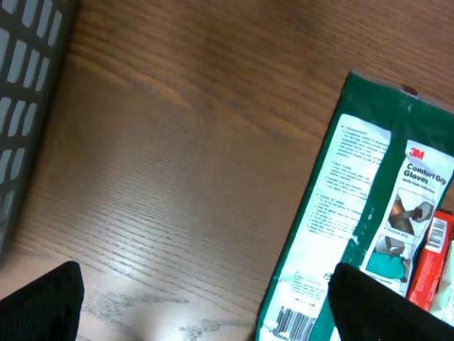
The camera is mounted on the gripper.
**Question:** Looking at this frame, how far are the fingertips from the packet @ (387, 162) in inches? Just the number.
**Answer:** 10.4

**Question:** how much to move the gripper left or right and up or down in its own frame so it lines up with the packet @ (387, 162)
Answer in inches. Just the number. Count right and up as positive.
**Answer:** [6.9, -1.9]

